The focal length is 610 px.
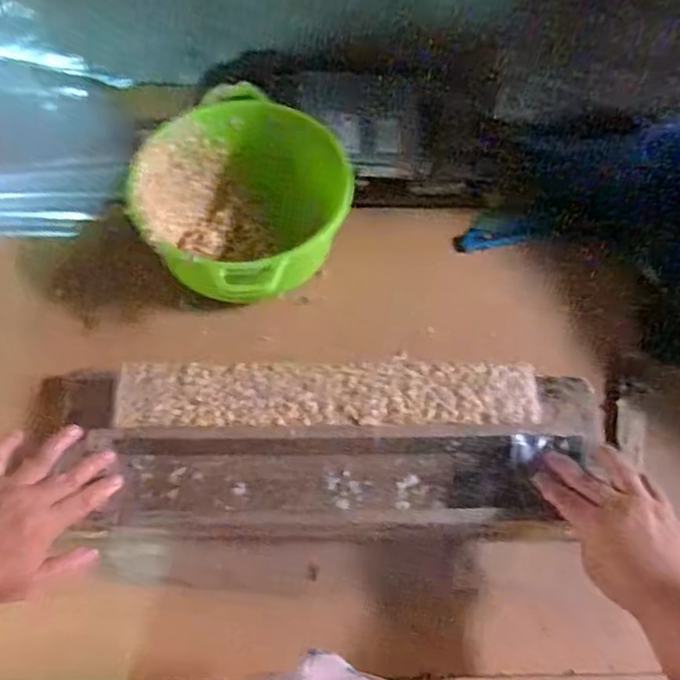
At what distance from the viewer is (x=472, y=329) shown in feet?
2.787

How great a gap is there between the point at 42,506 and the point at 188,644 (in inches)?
6.87

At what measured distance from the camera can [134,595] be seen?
0.484m

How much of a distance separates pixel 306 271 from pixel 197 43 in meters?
0.359

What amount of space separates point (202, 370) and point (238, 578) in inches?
7.39

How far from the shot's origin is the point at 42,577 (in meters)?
0.421

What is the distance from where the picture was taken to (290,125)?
0.655m

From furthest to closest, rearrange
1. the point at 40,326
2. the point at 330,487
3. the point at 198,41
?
the point at 198,41 → the point at 40,326 → the point at 330,487

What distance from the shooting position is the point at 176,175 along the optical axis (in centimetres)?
67.4

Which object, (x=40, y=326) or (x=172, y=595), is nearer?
(x=172, y=595)

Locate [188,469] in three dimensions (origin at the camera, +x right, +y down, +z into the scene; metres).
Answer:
(-0.137, 0.119, 0.527)

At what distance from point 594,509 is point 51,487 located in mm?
417

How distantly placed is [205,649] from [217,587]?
5.5cm

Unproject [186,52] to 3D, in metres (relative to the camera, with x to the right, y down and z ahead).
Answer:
(-0.189, -0.333, 0.806)

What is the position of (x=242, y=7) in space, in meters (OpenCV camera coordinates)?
(-0.115, -0.362, 0.772)

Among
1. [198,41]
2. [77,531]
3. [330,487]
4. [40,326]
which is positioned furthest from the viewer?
[198,41]

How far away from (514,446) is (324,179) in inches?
12.19

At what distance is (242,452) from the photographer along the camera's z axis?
540mm

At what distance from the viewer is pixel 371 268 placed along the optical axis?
87.9 centimetres

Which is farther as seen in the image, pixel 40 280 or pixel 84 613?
pixel 40 280

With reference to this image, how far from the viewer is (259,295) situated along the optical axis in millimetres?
578

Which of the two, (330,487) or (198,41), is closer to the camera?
(330,487)

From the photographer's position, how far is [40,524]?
16.91 inches
